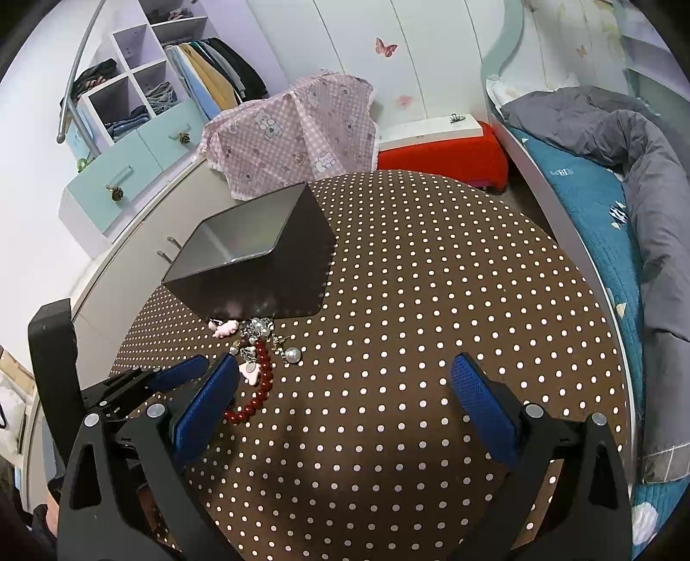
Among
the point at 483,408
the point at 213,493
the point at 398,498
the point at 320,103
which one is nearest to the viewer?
the point at 483,408

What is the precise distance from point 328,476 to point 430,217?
0.717ft

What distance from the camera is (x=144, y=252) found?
0.694m

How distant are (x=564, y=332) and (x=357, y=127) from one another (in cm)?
126.6

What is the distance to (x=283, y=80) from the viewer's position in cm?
119.7

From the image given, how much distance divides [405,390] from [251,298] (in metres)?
0.132

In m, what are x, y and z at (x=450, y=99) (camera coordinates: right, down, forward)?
(0.609, -1.029, 1.166)

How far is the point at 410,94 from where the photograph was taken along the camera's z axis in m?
1.211

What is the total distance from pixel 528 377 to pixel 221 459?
0.676ft

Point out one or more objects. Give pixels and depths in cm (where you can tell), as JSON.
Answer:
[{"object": "bracelet", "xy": [262, 389]}, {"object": "pink checked cloth", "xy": [298, 134], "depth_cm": 84.3}, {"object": "red bench", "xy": [440, 160], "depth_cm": 117.0}, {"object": "grey duvet", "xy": [625, 143]}]

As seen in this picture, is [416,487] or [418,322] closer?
[416,487]

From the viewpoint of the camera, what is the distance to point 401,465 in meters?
0.113

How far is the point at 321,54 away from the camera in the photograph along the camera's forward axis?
1.095m

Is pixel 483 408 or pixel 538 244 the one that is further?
pixel 538 244

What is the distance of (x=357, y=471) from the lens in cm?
11.8

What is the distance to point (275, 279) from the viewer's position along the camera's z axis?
0.177 m

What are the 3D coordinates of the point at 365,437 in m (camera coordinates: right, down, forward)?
(0.012, 0.087, 0.131)

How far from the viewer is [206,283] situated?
19.3 centimetres
